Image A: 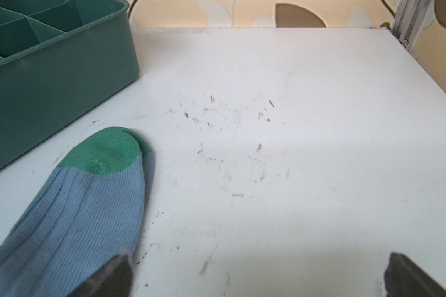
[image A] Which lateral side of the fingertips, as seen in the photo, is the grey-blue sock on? left
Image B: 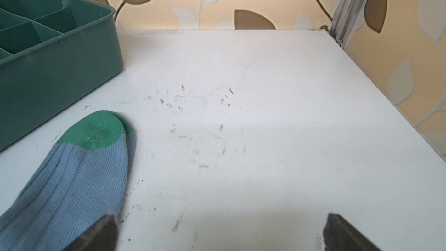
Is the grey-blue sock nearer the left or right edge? left
